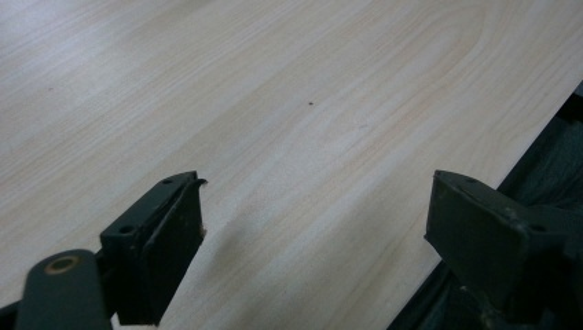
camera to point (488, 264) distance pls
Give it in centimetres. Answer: 6.9 centimeters
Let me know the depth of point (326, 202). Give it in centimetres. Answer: 12.3 centimeters
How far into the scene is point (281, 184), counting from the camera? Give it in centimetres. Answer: 12.7 centimeters
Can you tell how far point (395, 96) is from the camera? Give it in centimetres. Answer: 14.4 centimeters
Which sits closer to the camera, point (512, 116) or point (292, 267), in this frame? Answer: point (292, 267)
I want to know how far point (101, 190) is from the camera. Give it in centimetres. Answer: 12.9 centimeters
